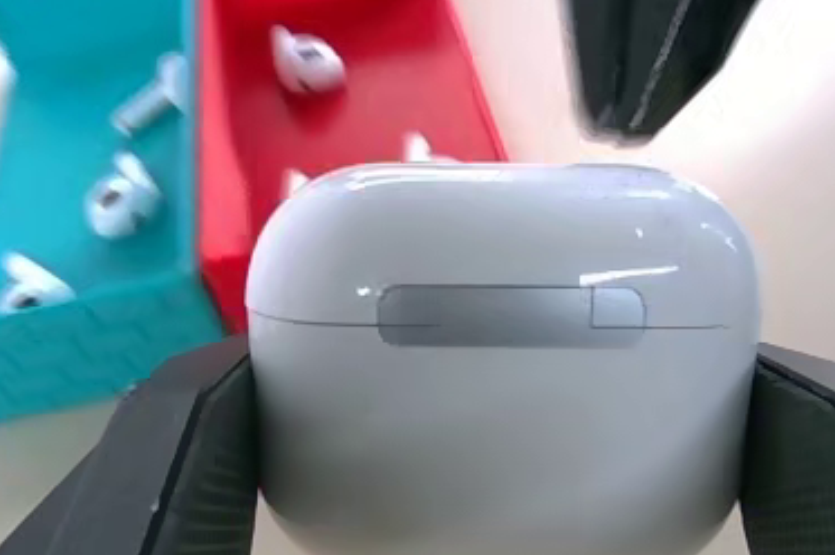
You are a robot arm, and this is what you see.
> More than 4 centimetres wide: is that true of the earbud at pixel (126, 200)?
Nope
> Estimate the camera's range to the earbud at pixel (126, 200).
294 millimetres
